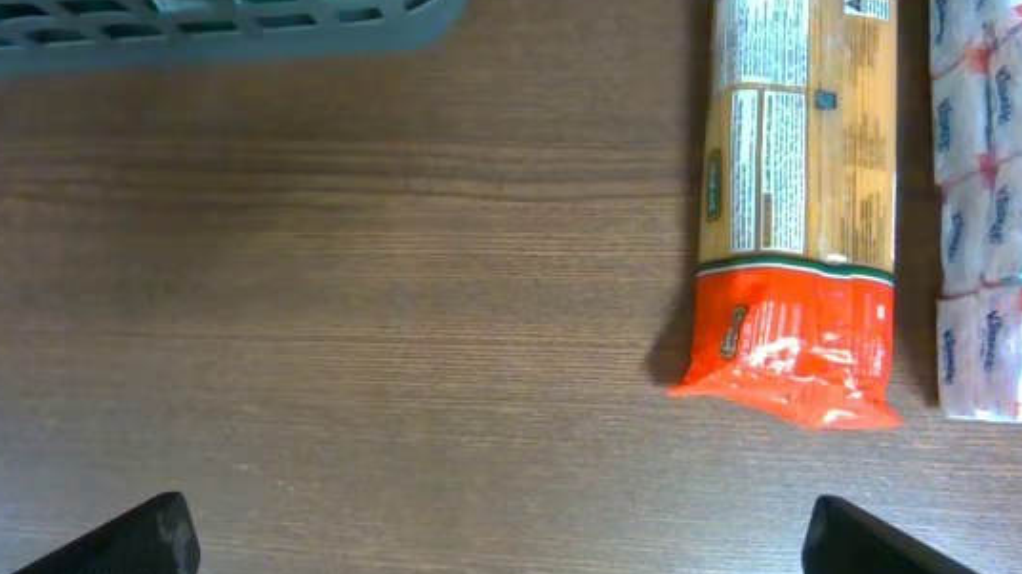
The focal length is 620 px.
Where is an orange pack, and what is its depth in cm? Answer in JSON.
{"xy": [794, 330], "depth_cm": 25.7}
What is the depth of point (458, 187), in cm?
31.5
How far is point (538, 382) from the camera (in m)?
0.30
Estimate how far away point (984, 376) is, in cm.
25.0
